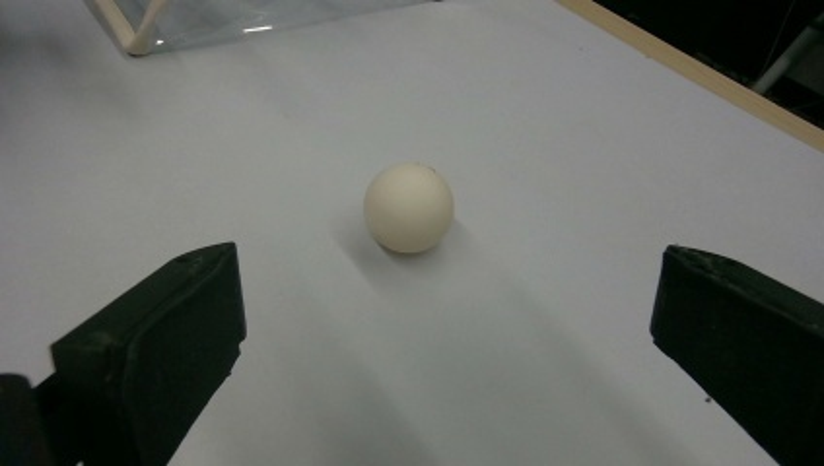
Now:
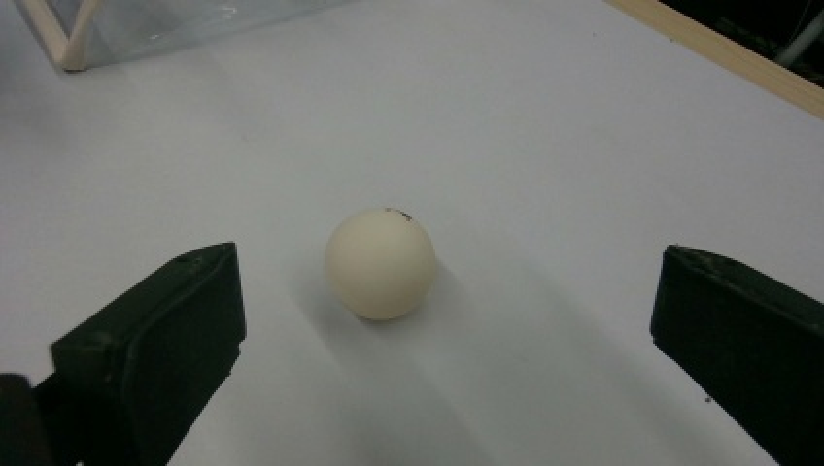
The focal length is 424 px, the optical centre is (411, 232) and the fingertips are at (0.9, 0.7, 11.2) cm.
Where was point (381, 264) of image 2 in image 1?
[413, 203]
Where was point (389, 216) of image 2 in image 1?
[419, 168]
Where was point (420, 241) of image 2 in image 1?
[443, 190]
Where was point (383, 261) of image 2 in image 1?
[415, 200]
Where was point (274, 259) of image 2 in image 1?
[316, 209]
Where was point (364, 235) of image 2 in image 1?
[399, 181]
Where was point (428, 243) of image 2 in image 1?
[449, 193]
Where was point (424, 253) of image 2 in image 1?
[446, 199]
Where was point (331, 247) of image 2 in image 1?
[370, 192]
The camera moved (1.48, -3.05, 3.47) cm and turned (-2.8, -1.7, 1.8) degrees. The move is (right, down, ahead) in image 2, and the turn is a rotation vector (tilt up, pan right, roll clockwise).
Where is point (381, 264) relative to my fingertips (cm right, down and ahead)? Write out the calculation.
Same point in image 1: (413, 203)
Lens distortion: small
Without the rotation = (413, 203) rotated by (2.8, 1.7, -1.8) degrees = (424, 182)
Parallax in y = 182 - 264 = -82 px
Pixels from centre = 182 - 232 = -50 px
Depth = (focal length · move down - pixels from centre · move ahead) / parallax = (424 · (-3.05) - (-50) · 3.47) / (-82) = (-1293.2 - (-173.5)) / (-82) = -1119.7 / (-82) = 13.7 cm
Right of the camera = (x - centre x) · depth / focal length = (381 - 411) · 13.7 / 424 = -1.0 cm
Down from the camera = (y - centre y) · depth / focal length = (264 - 232) · 13.7 / 424 = 1.0 cm
Offset = (right, down, depth) - fingertips = (-1.0, 1.0, 13.7) - (0.9, 0.7, 11.2) = (-1.9, 0.3, 2.5) cm
Would the fingertips close on that exact spot? no
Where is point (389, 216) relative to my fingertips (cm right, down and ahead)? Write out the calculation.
Same point in image 1: (419, 168)
Lens distortion: small
Without the rotation = (419, 168) rotated by (2.8, 1.7, -1.8) degrees = (429, 146)
Parallax in y = 146 - 216 = -70 px
Pixels from centre = 146 - 232 = -86 px
Depth = (focal length · move down - pixels from centre · move ahead) / parallax = (424 · (-3.05) - (-86) · 3.47) / (-70) = (-1293.2 - (-298.42)) / (-70) = -994.78 / (-70) = 14.2 cm
Right of the camera = (x - centre x) · depth / focal length = (389 - 411) · 14.2 / 424 = -0.7 cm
Down from the camera = (y - centre y) · depth / focal length = (216 - 232) · 14.2 / 424 = -0.5 cm
Offset = (right, down, depth) - fingertips = (-0.7, -0.5, 14.2) - (0.9, 0.7, 11.2) = (-1.6, -1.2, 3.0) cm
Would the fingertips close on that exact spot? no
